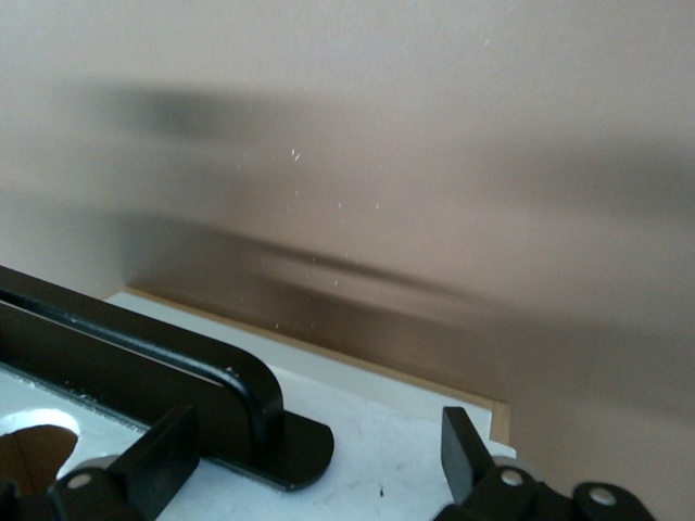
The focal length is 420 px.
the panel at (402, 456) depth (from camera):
16.6 centimeters
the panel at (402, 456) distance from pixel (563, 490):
20.2 centimeters
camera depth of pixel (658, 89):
18.9 centimeters
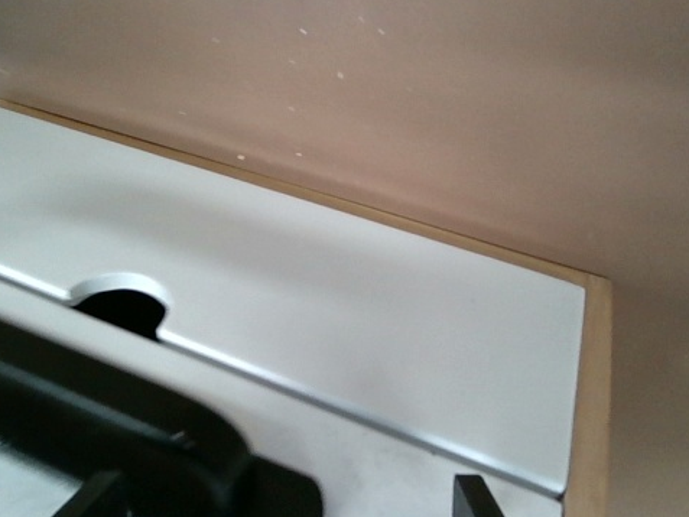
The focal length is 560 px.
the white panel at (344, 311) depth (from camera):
20.7 centimeters
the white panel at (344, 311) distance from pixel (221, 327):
4.5 centimeters
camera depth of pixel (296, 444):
16.3 centimeters
